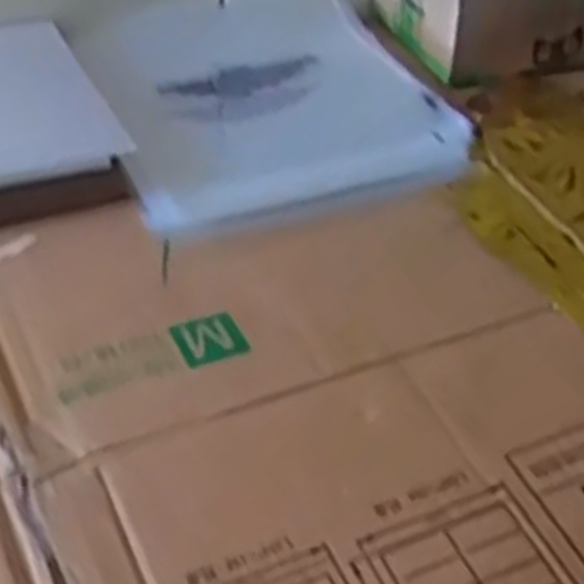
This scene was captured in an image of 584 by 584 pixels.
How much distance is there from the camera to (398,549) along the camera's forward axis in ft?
1.56

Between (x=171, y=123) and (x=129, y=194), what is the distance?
0.272 feet

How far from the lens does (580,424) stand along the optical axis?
535mm

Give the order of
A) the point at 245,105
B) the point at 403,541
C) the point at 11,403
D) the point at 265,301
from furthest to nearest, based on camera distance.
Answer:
the point at 245,105
the point at 265,301
the point at 11,403
the point at 403,541

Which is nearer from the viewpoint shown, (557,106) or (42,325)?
(42,325)

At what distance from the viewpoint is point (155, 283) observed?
602 millimetres

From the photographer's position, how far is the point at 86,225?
63.3cm

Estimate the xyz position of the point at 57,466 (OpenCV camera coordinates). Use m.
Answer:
(-0.105, 0.078, 0.501)

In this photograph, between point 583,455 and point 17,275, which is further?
point 17,275

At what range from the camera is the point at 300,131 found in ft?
2.37

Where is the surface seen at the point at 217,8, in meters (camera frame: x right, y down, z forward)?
(-0.056, -0.213, 0.822)

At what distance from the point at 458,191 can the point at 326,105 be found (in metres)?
0.11

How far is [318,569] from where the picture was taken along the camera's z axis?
46.6 cm

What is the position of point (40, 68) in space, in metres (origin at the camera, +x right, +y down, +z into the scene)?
(-0.158, -0.141, 0.701)

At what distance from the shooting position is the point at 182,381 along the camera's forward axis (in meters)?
0.55

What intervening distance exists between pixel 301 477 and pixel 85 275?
0.587 feet

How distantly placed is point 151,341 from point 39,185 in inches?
5.15

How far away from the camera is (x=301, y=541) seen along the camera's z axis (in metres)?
0.48

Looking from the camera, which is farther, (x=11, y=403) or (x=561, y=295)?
(x=561, y=295)

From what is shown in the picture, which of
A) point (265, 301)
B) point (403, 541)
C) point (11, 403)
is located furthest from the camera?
point (265, 301)

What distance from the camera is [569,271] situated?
627mm

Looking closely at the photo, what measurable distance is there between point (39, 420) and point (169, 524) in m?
0.09

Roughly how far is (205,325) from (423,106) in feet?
0.82
